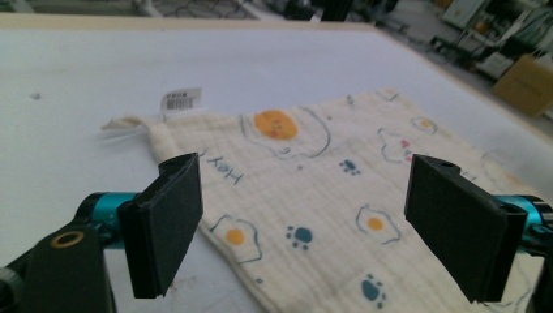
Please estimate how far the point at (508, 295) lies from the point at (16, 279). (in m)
0.243 m
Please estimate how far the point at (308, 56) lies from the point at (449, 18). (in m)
4.498 m
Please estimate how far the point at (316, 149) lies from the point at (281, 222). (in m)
0.080 m
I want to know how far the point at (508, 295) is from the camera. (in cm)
17.9 cm
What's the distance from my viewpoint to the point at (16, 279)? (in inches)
2.1 in
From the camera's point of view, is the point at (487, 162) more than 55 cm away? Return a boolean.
false
